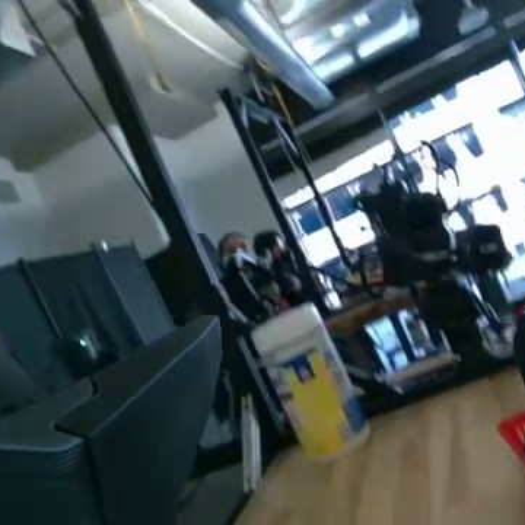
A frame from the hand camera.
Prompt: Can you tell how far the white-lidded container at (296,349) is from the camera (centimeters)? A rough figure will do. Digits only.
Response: 67

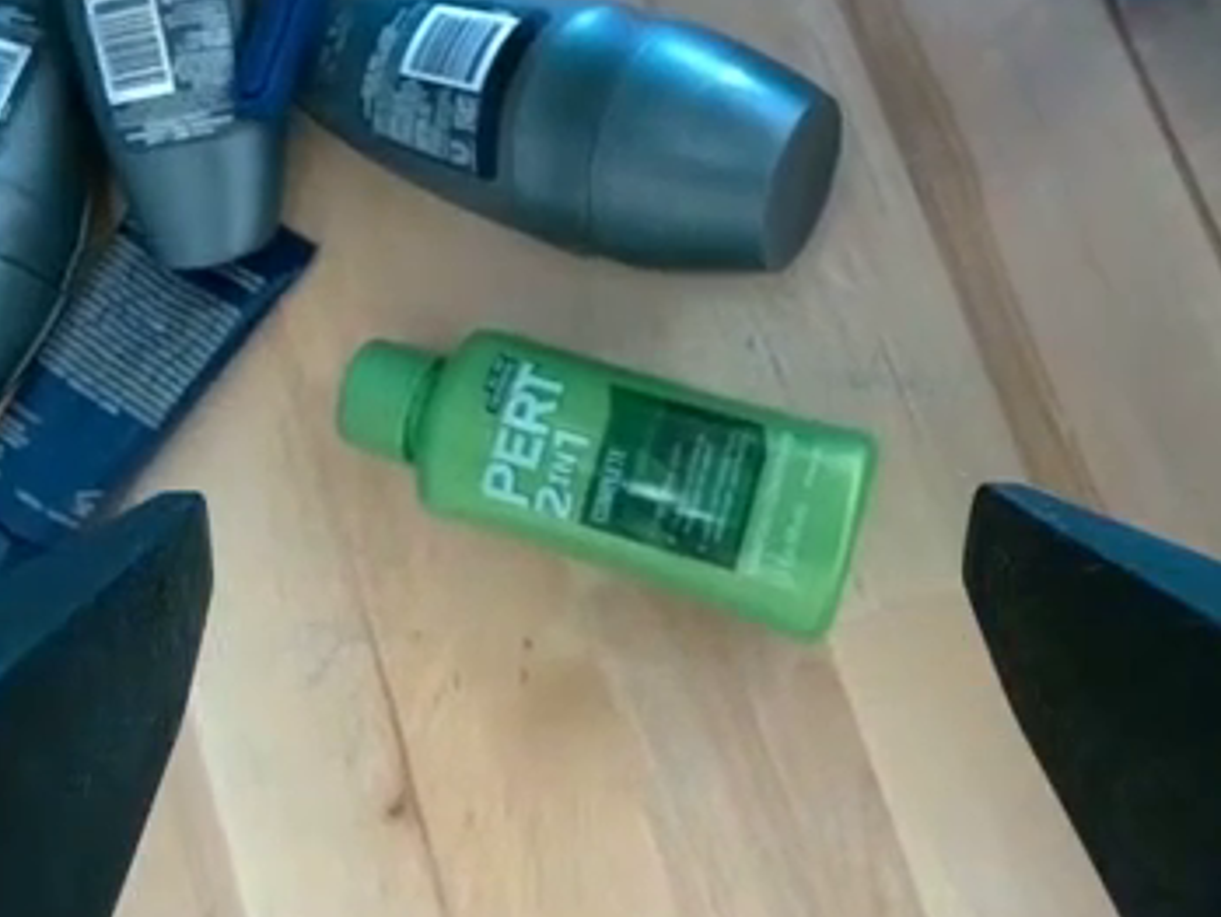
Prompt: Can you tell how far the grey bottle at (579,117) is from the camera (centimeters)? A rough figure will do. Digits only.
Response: 19

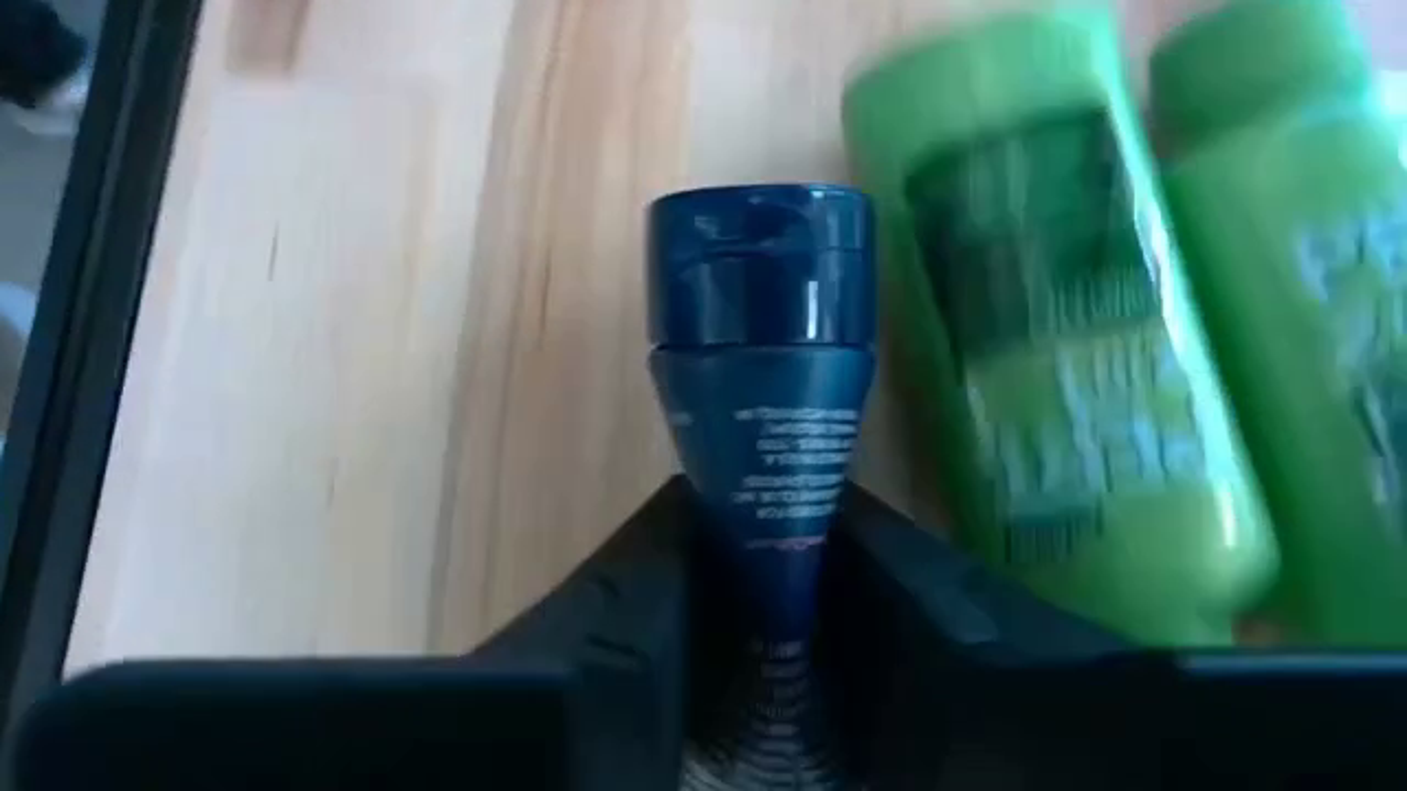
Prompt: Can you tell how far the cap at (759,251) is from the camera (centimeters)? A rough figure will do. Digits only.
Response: 8

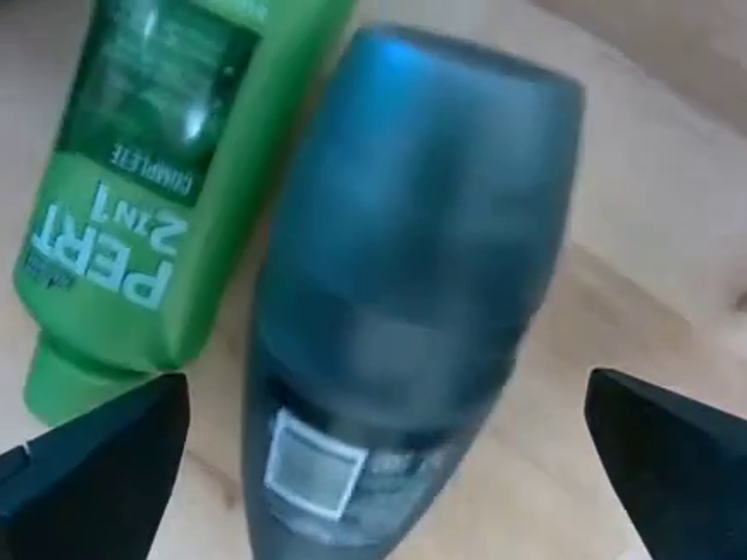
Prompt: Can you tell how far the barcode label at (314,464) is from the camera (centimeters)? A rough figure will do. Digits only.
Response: 10

